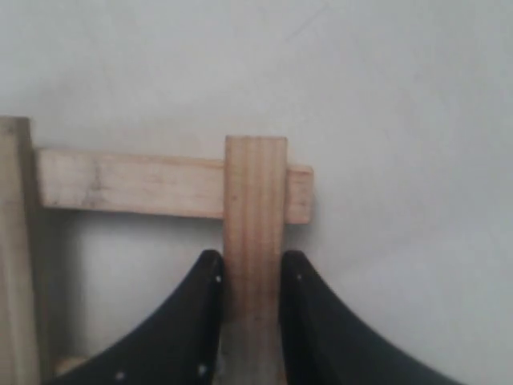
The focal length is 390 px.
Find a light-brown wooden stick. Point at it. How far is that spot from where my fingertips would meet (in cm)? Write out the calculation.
Where the fingertips would meet: at (253, 281), depth ≈ 12.0 cm
Light-brown wooden stick: at (255, 162), depth ≈ 10.3 cm
Forward = object depth − fingertip depth = 10.3 − 12.0 = -1.7 cm
Right of the fingertips ≈ 0.1 cm
Down from the fingertips ≈ -3.5 cm
Straight-line distance = √(forward² + right² + down²) = √((-1.7)² + 0.1² + (-3.5)²) = 3.9 cm
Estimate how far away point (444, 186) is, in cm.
14.1
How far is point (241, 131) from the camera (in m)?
0.133
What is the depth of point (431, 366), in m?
0.152
